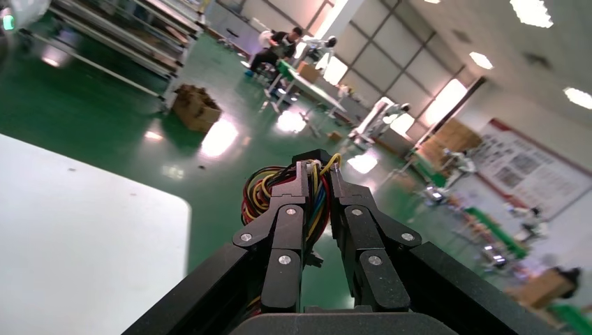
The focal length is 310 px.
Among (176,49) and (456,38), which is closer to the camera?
(176,49)

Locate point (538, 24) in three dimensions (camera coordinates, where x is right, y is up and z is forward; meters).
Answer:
(4.259, 2.600, 5.342)

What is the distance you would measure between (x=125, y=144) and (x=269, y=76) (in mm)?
4712

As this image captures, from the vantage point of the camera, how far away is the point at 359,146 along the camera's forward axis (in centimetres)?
695.1

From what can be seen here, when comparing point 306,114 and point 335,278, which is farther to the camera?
point 306,114

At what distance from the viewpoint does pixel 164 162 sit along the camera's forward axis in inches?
89.60

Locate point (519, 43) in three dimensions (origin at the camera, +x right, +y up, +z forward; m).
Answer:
(4.644, 2.666, 6.315)

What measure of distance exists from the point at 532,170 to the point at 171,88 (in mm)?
8868

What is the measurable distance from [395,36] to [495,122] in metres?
3.87

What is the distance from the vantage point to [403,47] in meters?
8.81

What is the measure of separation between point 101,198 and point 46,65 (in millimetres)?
2209

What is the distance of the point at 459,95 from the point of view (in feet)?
31.00

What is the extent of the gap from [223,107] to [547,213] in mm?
8008

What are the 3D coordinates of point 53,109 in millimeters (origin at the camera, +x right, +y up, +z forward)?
(-1615, 401, 1988)

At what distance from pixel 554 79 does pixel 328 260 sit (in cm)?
710.8

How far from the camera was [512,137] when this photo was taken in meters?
8.44

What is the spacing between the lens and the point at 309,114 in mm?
6400

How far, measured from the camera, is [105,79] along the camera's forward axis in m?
2.64

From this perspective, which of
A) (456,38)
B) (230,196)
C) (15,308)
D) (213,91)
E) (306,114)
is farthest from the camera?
(456,38)

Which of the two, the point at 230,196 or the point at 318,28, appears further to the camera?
the point at 318,28

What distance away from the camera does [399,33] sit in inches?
339.37

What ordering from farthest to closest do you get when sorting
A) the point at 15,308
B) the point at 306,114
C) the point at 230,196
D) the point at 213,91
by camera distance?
the point at 306,114, the point at 213,91, the point at 230,196, the point at 15,308

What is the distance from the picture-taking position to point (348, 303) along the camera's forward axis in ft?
7.70
